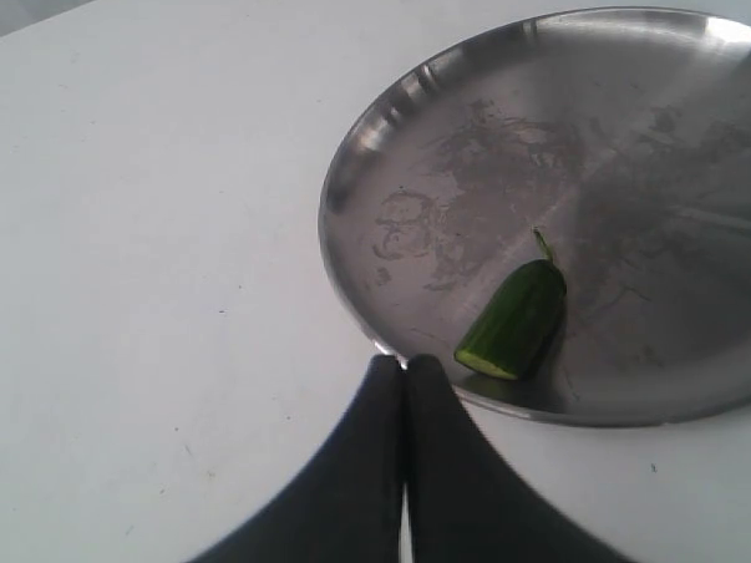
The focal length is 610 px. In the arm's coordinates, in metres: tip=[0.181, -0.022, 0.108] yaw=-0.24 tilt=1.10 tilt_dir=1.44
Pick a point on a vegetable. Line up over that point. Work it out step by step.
Vegetable: pixel (514, 321)
Where the gripper would land: (469, 550)
Gap right in the image ≈ 0.024 m
Gap up in the image ≈ 0.061 m
Image right, in the arm's axes = (cos(yaw), sin(yaw)) = (cos(-0.24), sin(-0.24)) = (0.971, -0.238)
Image up, in the arm's axes = (-sin(yaw), cos(yaw)) = (0.238, 0.971)
Move = gap right × image right + gap up × image up = 0.024 × (0.971, -0.238) + 0.061 × (0.238, 0.971) = (0.038, 0.054) m
New position = tip + move = (0.181, -0.022) + (0.038, 0.054) = (0.219, 0.032) m
Distance to move = √(0.038² + 0.054²) = 0.066 m
Already lined up (within 0.02 m)? 0.066 ≥ 0.02, so no
